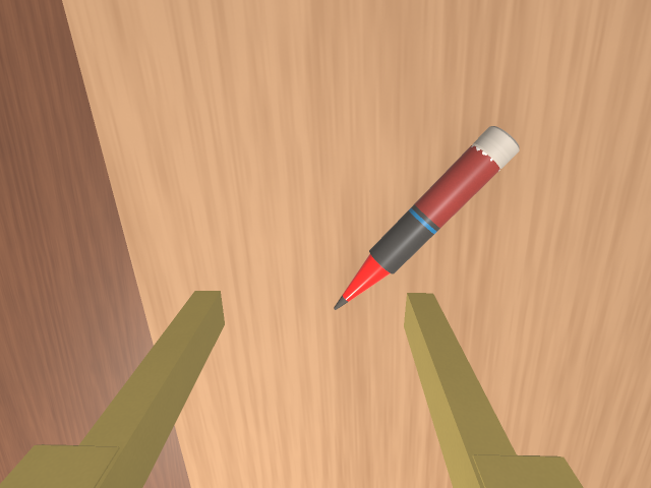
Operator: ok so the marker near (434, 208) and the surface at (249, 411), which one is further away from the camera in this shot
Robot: The surface at (249, 411)
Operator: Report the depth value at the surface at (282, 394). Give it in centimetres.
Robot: 22.5 centimetres
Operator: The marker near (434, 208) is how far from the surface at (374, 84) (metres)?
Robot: 0.064 metres
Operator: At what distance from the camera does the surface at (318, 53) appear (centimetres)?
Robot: 15.8 centimetres
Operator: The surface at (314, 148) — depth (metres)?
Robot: 0.172 metres
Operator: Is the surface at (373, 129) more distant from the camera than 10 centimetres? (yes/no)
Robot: Yes
